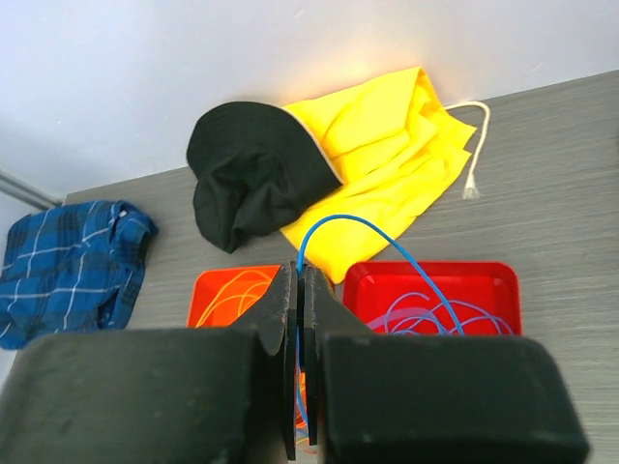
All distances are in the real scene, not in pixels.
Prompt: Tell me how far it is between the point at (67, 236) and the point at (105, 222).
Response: About 4.8 inches.

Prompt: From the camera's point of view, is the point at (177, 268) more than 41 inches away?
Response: No.

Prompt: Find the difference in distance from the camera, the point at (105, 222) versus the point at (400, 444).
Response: About 23.7 inches.

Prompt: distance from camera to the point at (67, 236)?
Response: About 27.2 inches.

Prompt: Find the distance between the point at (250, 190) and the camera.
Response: About 21.0 inches.

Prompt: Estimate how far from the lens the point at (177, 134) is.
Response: About 24.4 inches.

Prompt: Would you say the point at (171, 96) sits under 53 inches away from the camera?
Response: Yes.

